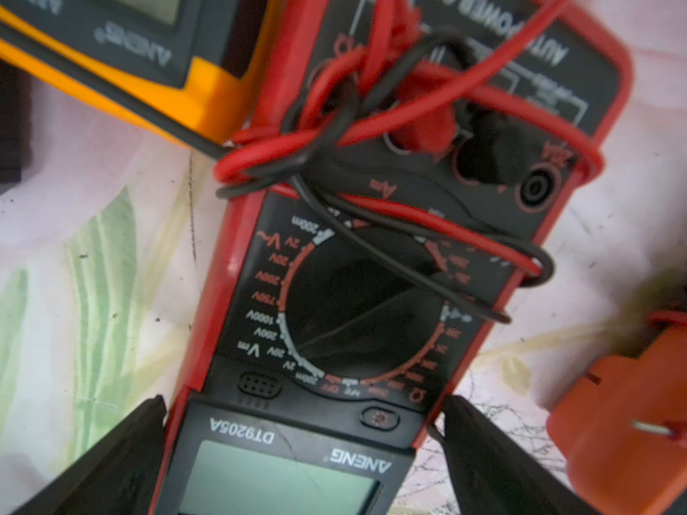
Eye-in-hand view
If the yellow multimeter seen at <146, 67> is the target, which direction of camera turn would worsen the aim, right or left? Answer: Right
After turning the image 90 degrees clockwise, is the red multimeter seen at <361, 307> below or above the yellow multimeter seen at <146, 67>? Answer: Below
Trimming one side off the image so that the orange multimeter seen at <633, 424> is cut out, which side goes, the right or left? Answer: Right
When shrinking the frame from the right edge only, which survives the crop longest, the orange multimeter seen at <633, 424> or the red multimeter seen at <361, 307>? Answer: The red multimeter
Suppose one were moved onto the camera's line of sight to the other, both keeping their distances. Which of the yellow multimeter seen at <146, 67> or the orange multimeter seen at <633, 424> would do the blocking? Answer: The yellow multimeter
